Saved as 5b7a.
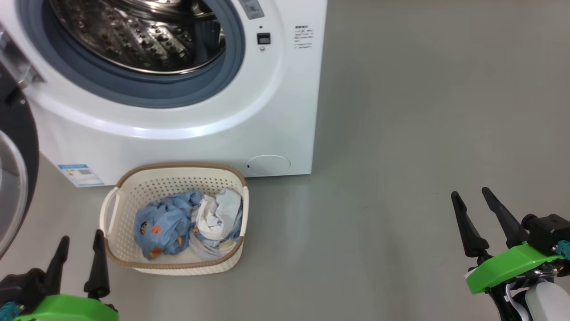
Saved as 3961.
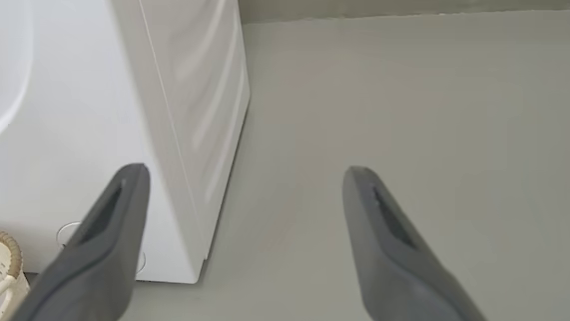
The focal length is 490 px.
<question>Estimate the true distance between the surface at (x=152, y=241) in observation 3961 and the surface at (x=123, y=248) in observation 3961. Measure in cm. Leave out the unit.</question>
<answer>48.1</answer>
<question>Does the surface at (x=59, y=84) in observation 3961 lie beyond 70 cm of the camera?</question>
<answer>No.</answer>
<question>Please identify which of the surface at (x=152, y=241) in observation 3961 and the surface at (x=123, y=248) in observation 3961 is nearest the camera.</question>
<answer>surface at (x=123, y=248) in observation 3961</answer>
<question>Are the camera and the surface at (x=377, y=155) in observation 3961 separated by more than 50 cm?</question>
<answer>Yes.</answer>
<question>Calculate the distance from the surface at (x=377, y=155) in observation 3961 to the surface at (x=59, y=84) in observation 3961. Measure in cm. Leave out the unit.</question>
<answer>49.6</answer>
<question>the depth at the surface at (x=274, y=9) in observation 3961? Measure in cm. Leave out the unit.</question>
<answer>111.3</answer>
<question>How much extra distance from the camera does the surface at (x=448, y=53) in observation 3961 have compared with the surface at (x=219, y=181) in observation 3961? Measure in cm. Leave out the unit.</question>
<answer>27.4</answer>
